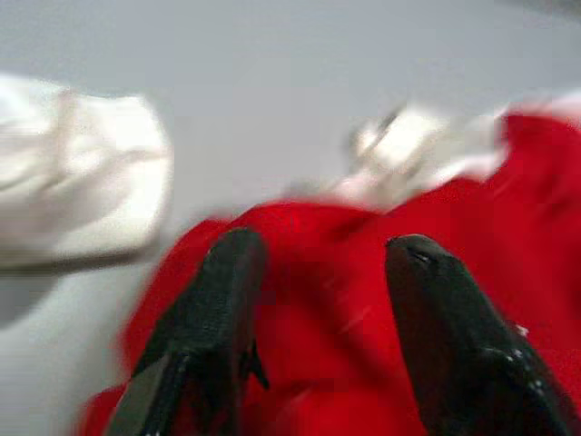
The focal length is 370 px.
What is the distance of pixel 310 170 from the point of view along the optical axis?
252 millimetres

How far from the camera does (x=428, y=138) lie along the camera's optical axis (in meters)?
0.280

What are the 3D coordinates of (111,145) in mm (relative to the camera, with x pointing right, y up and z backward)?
(-95, 38, -193)

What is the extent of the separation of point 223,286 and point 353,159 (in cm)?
21.7

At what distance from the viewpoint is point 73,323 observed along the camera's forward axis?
163mm

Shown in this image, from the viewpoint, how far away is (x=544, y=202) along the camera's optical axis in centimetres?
20.9

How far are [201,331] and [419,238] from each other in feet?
0.184

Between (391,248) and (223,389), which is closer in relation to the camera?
(223,389)

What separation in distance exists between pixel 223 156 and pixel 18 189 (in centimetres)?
11.2

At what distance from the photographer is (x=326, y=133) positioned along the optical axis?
27.6cm

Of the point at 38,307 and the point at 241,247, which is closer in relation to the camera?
the point at 241,247

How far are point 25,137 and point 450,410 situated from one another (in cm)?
18.7

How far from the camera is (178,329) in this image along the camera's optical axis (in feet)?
0.201

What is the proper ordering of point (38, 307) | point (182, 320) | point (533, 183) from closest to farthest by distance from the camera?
1. point (182, 320)
2. point (38, 307)
3. point (533, 183)

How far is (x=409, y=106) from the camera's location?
1.070 feet

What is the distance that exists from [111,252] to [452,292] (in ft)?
0.535

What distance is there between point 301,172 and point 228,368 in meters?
0.196

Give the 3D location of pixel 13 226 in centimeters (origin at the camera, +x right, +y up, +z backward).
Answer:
(-11.5, -0.3, -15.2)

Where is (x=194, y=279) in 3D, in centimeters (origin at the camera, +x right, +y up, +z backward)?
(-1.9, -1.2, -7.2)

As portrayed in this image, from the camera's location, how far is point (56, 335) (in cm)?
15.8

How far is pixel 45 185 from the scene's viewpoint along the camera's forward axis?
0.162 meters

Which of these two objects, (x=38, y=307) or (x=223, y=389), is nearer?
(x=223, y=389)

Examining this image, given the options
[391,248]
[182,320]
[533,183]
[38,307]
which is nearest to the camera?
[182,320]
